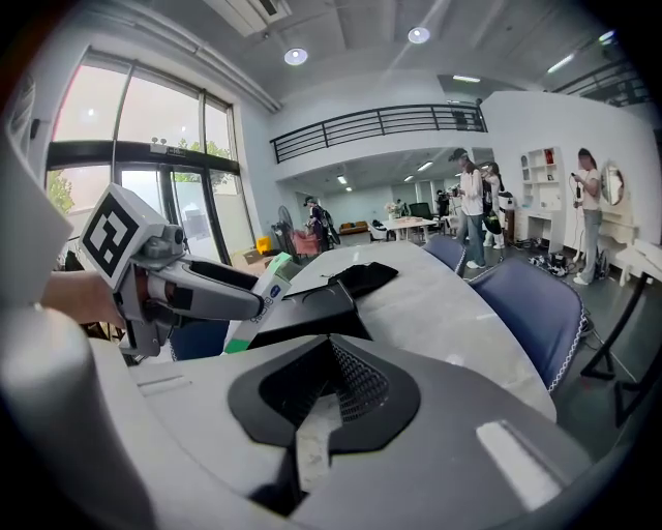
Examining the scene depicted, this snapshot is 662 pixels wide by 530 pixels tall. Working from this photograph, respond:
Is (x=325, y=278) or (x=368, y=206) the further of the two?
(x=368, y=206)

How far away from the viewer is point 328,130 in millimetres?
3340

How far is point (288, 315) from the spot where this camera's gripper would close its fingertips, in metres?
0.249

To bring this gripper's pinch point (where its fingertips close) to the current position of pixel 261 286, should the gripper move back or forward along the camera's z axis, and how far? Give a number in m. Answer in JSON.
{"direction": "forward", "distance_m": 0.055}

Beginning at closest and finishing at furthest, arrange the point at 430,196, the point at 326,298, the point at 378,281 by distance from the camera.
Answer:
the point at 326,298, the point at 378,281, the point at 430,196

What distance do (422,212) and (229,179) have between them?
169.75 inches

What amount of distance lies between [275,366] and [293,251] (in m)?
3.655

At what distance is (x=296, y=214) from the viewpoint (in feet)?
15.499

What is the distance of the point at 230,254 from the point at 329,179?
3805 mm

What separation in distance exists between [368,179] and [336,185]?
113.5cm

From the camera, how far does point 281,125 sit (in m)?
3.459

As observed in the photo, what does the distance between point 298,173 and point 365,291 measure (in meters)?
4.170

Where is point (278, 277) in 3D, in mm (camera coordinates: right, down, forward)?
(-51, 17, 146)

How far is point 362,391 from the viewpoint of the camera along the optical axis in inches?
2.69

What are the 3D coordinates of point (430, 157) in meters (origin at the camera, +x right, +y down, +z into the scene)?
(2.731, -2.806, 3.418)

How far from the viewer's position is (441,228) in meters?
3.293

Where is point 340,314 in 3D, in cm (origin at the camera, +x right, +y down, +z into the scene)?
(1.9, 10.8, 30.1)

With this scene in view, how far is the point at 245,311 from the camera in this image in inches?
4.98

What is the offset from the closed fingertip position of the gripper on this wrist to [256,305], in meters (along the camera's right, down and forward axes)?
(-0.062, -0.011, 0.026)

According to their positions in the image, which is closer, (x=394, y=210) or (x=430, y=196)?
(x=394, y=210)

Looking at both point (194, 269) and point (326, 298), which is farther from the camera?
point (326, 298)

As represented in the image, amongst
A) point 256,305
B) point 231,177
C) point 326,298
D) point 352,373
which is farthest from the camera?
point 231,177

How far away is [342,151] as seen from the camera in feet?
11.083

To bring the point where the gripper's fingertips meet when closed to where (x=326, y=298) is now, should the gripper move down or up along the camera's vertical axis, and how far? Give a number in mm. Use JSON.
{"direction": "down", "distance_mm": 40}

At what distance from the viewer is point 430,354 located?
8.83 inches

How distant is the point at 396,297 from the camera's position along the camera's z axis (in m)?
0.421

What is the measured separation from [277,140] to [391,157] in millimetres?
3143
